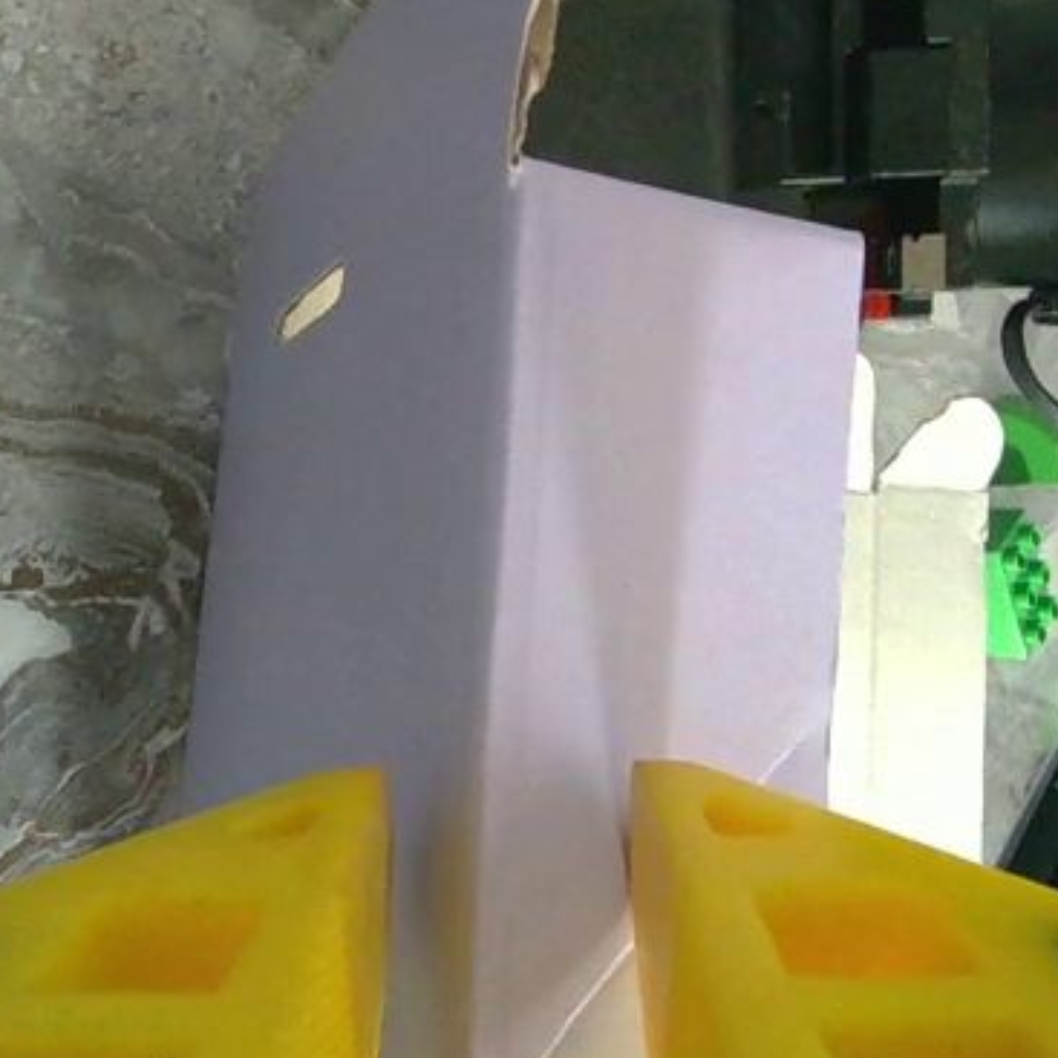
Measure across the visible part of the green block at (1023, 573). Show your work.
Physical size ≈ 5.5 cm
Edge pixels: (1023, 511), (1023, 658)
Size in pixels = 658 − 511 = 147 px
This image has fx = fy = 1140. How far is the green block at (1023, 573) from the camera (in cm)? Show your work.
Distance from the camera = focal length × physical size ÷ size in pixels = 1140 × 5.5 ÷ 147 = 42.7 cm
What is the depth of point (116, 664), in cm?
20.6
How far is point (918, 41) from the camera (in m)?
0.171
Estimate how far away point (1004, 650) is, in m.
0.428
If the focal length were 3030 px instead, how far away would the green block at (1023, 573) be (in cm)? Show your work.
Distance from the camera = focal length × physical size ÷ size in pixels = 3030 × 5.5 ÷ 147 = 113.4 cm
